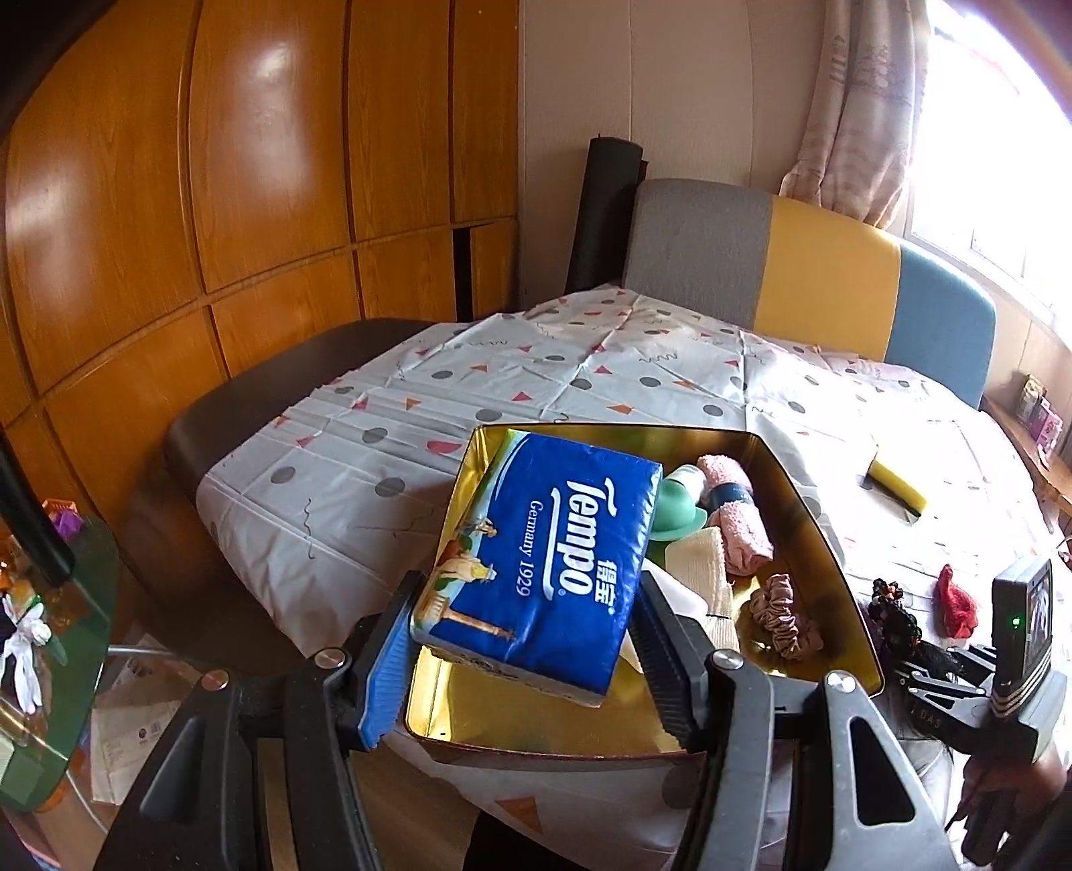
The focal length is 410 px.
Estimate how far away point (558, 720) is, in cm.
21.1
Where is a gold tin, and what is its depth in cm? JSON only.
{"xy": [467, 715], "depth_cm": 21.3}
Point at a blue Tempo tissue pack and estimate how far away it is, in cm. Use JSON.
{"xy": [534, 581], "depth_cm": 9.8}
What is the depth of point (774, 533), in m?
0.31
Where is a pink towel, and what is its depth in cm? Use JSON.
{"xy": [735, 512], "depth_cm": 28.9}
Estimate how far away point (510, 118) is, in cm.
106.6
